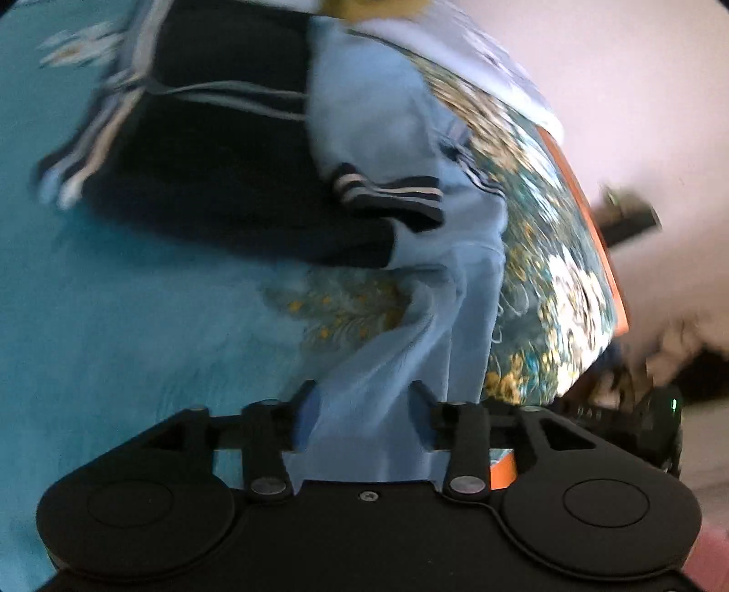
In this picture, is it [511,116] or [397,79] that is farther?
[511,116]

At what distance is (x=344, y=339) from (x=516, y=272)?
0.292 m

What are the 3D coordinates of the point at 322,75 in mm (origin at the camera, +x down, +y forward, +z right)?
(-240, 296, -51)

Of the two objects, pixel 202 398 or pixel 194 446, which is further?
pixel 202 398

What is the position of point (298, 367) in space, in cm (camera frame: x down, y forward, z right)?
(4.3, 23.1, -5.1)

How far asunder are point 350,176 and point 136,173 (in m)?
0.158

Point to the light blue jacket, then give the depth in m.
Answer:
[383,137], 0.309 m

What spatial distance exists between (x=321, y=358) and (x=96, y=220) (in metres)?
0.193

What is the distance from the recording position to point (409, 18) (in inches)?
18.19

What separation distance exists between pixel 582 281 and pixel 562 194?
27.4 centimetres

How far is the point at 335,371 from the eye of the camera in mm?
231

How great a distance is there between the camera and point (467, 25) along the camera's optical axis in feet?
2.575

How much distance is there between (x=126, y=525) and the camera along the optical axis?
0.129 feet

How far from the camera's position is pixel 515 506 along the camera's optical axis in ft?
0.170

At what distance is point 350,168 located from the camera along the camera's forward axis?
0.257m

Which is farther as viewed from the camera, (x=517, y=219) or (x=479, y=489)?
(x=517, y=219)

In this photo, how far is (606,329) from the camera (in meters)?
0.681

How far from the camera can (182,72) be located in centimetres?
21.2
